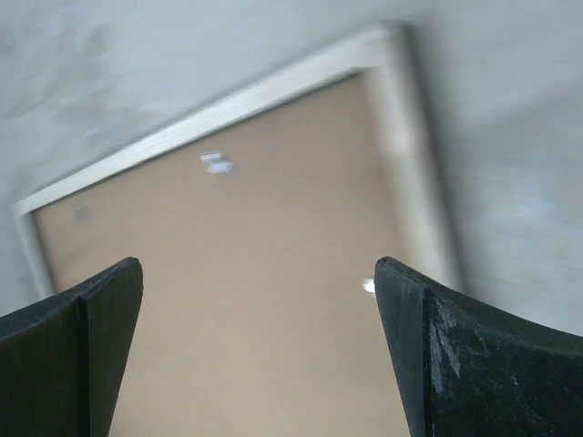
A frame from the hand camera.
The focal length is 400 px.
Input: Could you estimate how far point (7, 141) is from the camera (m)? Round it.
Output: 0.45
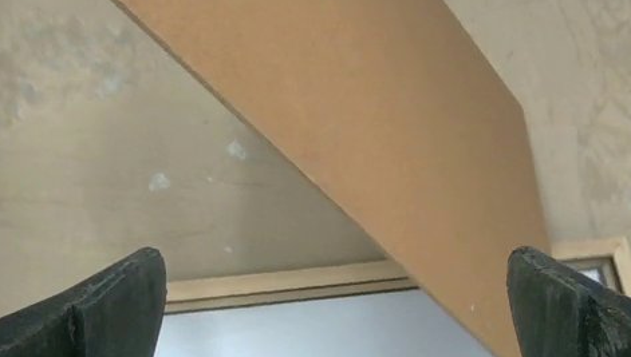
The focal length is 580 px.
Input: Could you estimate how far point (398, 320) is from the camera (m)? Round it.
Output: 0.44
